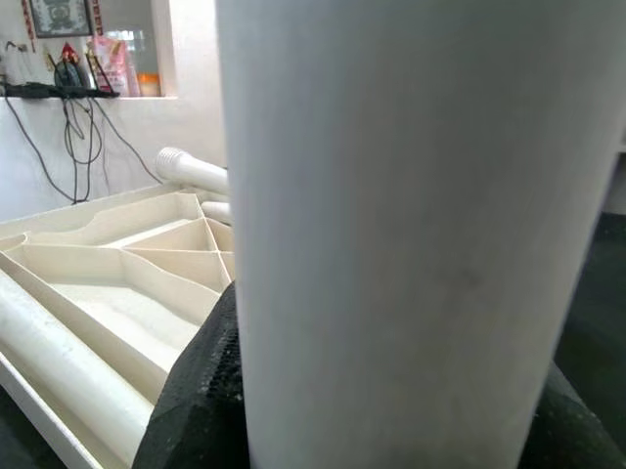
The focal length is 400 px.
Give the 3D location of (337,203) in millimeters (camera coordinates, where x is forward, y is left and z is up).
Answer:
(45, -3, 3)

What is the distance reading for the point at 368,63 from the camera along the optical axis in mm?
39

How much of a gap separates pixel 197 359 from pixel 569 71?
0.204 feet

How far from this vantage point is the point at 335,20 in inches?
1.52

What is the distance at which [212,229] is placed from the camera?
1.199ft

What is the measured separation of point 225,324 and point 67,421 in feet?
0.527

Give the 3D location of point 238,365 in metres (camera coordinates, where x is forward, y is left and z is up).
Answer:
(0.062, 0.012, -0.021)

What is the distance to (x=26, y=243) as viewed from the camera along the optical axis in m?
0.313

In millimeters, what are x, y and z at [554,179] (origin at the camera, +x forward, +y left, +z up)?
(44, -27, 6)

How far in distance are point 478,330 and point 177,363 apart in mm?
46

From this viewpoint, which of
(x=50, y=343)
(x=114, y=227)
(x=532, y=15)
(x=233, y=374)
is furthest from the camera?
(x=114, y=227)

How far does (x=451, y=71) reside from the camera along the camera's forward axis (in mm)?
39

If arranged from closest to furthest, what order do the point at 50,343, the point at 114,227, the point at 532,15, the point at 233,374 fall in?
the point at 532,15
the point at 233,374
the point at 50,343
the point at 114,227

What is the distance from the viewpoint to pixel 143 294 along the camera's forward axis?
0.297m

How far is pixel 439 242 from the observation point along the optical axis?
4.5 cm

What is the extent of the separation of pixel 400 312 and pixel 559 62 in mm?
32

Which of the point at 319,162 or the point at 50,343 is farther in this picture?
the point at 50,343

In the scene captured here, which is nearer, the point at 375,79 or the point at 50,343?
the point at 375,79

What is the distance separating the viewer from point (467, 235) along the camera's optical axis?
4.5 cm

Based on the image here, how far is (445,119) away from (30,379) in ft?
0.775

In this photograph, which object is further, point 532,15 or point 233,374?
point 233,374

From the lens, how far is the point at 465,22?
37mm
